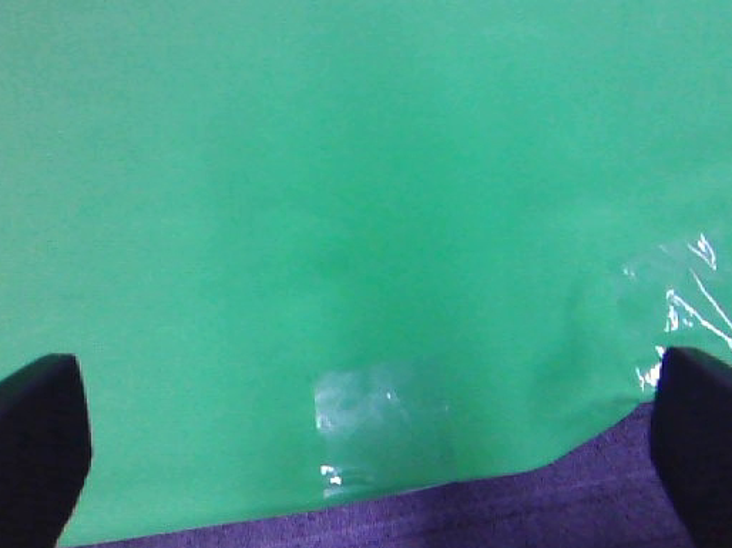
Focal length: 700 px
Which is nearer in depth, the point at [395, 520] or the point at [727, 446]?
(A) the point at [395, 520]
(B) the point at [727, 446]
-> (B) the point at [727, 446]
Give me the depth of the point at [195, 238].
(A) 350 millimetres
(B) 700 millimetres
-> (A) 350 millimetres
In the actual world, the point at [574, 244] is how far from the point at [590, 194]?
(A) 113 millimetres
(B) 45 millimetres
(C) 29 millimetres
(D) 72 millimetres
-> (C) 29 millimetres
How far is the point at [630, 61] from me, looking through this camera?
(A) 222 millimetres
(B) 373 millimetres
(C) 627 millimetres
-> (B) 373 millimetres
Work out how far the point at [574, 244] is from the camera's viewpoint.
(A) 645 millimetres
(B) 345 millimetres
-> (B) 345 millimetres
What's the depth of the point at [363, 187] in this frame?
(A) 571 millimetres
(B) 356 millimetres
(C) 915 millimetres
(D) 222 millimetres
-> (B) 356 millimetres
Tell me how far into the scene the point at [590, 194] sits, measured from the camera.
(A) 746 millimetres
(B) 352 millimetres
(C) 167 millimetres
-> (B) 352 millimetres
